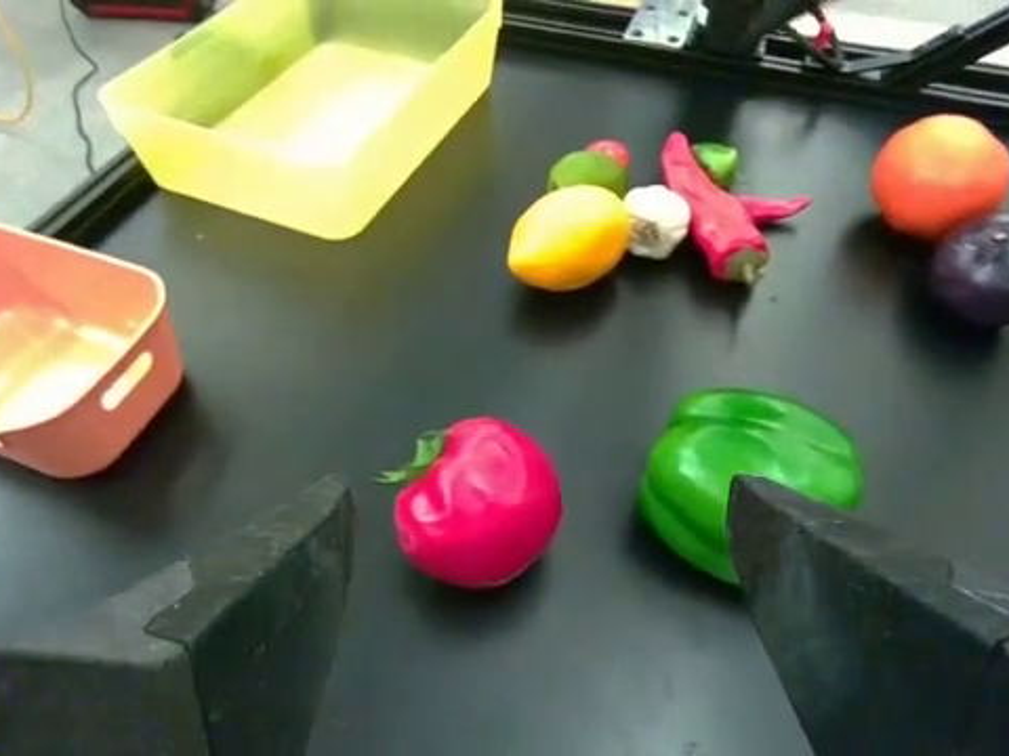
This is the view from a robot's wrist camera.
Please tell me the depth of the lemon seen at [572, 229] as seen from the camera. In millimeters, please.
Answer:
About 378 millimeters
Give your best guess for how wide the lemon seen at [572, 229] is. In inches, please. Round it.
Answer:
About 3 inches
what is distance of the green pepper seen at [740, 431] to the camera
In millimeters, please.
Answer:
About 269 millimeters
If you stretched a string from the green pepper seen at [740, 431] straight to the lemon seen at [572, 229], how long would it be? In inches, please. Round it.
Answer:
About 6 inches
